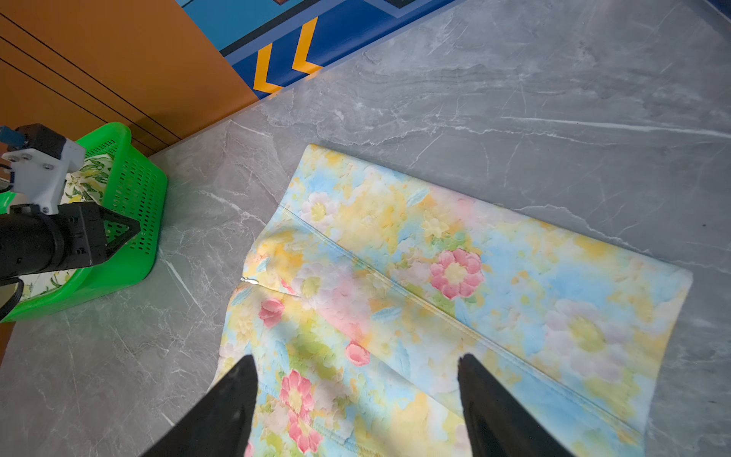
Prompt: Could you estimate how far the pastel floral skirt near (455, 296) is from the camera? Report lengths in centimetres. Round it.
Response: 24 cm

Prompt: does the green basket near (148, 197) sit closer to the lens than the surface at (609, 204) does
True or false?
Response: False

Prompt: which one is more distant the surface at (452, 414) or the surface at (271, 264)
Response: The surface at (271, 264)

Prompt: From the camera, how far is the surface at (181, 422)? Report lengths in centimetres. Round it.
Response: 7 cm

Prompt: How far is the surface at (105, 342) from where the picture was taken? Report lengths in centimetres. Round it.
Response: 39 cm

